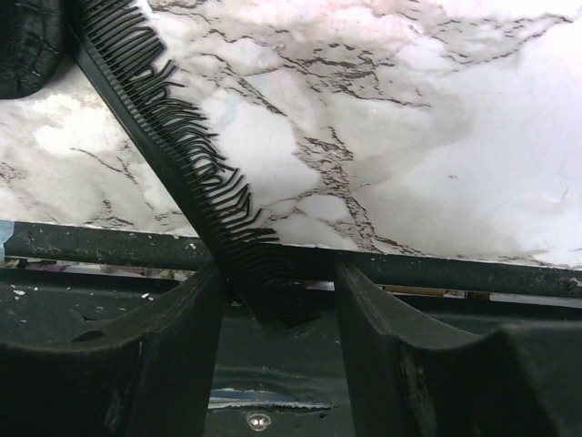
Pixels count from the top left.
What lateral correction lines the TCP up with the long black comb? Report lengths in cm. Use signs: + is right.
-4.2
What distance separates the long black comb from the camera? Report lengths in cm.
9.8
